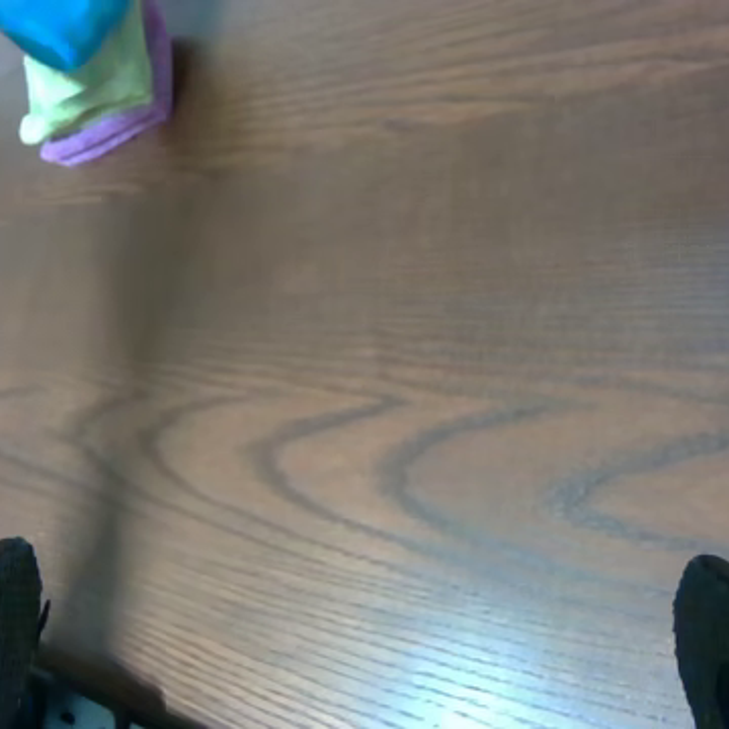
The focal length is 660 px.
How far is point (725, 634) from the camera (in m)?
0.083
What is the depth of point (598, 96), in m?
0.360
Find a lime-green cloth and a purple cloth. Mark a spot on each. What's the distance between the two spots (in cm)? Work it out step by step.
Lime-green cloth: pixel (73, 98), depth: about 55.2 cm
Purple cloth: pixel (79, 148), depth: about 61.8 cm
Gap in the image plane: about 3.1 cm
Depth gap = 61.8 - 55.2 = 6.6 cm
Distance = sqrt(gap in the image plane^2 + depth gap^2) = sqrt(3.1^2 + 6.6^2) = 7.3 cm
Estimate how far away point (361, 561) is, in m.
0.358
